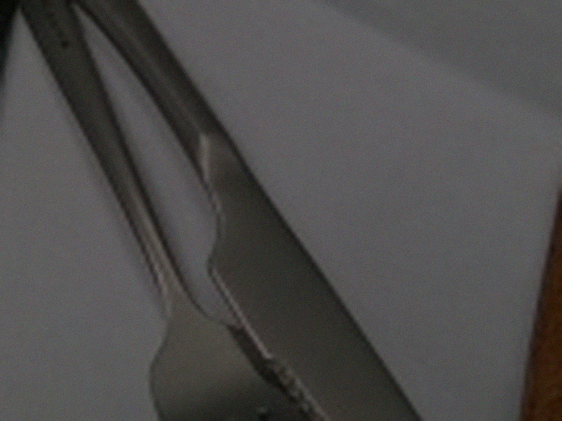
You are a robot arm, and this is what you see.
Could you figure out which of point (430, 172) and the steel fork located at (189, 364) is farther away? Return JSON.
{"result": "point (430, 172)"}

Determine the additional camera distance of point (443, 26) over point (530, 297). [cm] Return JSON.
{"result_cm": 5.5}

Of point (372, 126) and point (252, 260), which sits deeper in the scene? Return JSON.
{"result": "point (372, 126)"}

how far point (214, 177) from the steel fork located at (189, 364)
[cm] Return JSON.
{"result_cm": 4.7}

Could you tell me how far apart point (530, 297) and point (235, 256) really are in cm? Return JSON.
{"result_cm": 5.8}

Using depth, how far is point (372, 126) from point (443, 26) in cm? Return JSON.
{"result_cm": 4.0}

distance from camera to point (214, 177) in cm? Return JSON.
{"result_cm": 20.2}

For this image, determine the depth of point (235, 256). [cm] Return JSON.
{"result_cm": 18.7}

